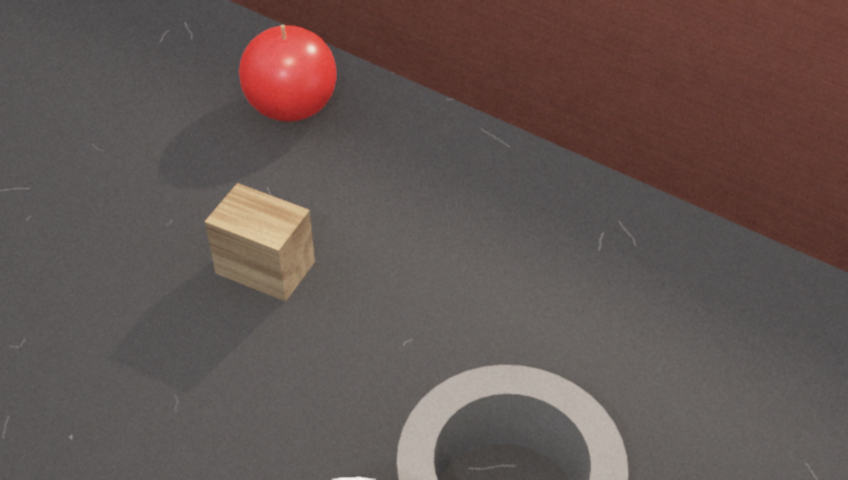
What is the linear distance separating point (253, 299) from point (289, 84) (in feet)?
0.497

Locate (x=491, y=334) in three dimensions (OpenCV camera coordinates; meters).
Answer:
(0.039, 0.055, 0.645)

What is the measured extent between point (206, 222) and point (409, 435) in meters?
0.186

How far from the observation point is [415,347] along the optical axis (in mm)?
638

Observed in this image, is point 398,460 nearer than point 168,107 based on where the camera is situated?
Yes

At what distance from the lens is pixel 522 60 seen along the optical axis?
1223 mm

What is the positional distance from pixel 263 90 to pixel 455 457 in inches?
11.15

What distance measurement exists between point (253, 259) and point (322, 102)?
0.149m

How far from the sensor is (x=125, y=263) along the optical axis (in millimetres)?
679

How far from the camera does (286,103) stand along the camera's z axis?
73.0 cm

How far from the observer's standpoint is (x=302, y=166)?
73.7cm

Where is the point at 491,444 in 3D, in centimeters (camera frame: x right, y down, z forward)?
(3.6, 11.0, 59.5)

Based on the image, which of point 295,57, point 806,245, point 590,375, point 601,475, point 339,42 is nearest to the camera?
point 601,475

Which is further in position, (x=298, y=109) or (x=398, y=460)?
(x=298, y=109)

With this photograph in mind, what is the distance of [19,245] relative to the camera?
68.8cm

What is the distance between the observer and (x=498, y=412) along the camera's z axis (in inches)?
22.53

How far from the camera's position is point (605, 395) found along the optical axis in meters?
0.617
